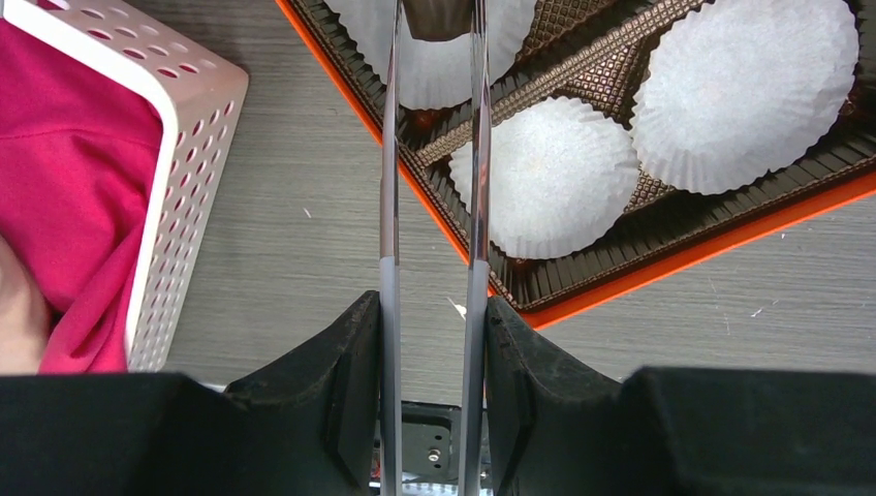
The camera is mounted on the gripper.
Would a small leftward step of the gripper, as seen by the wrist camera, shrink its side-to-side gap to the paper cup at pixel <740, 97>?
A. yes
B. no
B.
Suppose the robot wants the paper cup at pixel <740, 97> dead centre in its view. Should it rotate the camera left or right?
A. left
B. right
B.
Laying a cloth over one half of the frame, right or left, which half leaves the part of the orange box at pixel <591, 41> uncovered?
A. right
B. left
B.
